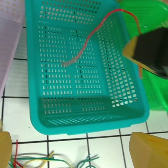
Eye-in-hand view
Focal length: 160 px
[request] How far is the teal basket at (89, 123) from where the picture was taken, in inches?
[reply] 11.9 in
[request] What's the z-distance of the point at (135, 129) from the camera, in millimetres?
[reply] 465 mm
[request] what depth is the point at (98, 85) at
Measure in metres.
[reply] 0.455 m
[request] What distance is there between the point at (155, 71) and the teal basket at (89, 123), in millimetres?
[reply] 147 mm
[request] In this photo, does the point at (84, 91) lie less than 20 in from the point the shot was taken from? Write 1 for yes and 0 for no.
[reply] 1
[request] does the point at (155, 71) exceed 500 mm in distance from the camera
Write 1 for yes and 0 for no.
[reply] 0
